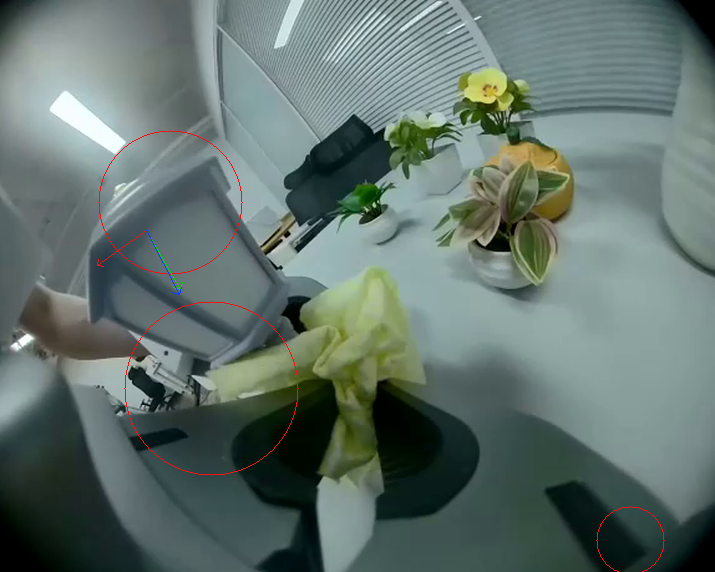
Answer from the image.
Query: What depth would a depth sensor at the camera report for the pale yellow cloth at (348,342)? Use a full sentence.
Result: From the lens, the pale yellow cloth at (348,342) is about 0.094 metres away.
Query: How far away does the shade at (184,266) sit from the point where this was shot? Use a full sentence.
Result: Relative to the camera, the shade at (184,266) sits at a depth of 0.044 metres.
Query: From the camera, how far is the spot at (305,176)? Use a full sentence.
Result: From the viewpoint of this photo, the spot at (305,176) is 1.337 metres away.
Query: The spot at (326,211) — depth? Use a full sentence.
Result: From the viewpoint of this photo, the spot at (326,211) is 0.972 metres away.
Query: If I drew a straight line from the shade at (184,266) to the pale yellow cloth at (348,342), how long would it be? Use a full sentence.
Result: Going straight from the shade at (184,266) to the pale yellow cloth at (348,342) covers 0.077 metres.
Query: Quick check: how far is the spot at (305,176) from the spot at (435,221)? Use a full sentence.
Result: As the crow flies, the spot at (305,176) to the spot at (435,221) is 1.433 metres.
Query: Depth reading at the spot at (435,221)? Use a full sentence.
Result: The range from the camera to the spot at (435,221) is 0.250 metres.
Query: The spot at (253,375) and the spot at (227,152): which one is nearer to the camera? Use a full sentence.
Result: Comparing the spot at (253,375) and the spot at (227,152), the smaller distance from the camera belongs to the spot at (253,375).
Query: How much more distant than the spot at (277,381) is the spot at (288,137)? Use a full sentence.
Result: The range offset of the spot at (288,137) beyond the spot at (277,381) is 1.227 metres.
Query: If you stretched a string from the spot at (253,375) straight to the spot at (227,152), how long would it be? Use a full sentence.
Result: The spot at (253,375) and the spot at (227,152) are 3.982 metres apart.
